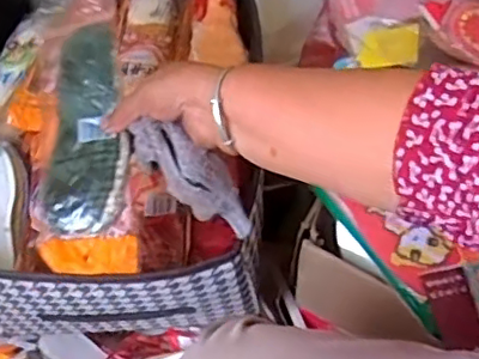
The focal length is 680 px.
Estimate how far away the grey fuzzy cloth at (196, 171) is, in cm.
55.5
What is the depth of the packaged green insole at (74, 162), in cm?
58.8
